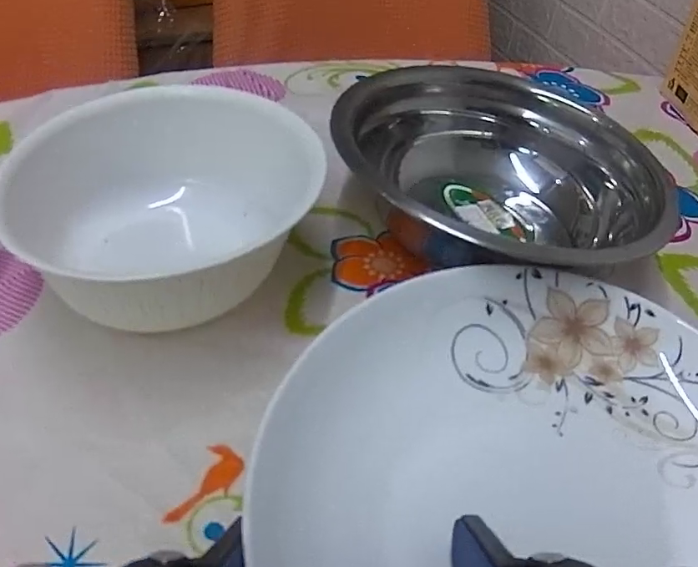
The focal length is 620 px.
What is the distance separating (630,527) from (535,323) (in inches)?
2.99

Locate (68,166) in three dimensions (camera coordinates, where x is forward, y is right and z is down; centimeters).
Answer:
(21.9, -10.6, -4.8)

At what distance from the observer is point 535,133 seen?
0.276 m

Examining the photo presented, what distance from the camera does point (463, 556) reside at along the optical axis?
0.449ft

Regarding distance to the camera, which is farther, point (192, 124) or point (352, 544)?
point (192, 124)

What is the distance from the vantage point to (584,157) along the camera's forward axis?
268 millimetres

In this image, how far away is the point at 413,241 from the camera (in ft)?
0.744

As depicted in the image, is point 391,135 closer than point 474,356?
No

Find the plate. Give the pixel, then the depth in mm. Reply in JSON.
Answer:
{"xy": [520, 452], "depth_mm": 186}

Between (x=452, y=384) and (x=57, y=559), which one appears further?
(x=452, y=384)

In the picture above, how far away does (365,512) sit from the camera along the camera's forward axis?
0.162 meters

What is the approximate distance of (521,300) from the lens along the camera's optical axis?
0.206 meters

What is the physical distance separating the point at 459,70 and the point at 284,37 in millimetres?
528

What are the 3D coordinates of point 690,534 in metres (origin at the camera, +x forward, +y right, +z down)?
(0.165, 0.110, 0.077)

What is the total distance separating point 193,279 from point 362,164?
0.251 ft

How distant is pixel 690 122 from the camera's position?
0.402 metres

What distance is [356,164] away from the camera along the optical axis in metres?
0.217
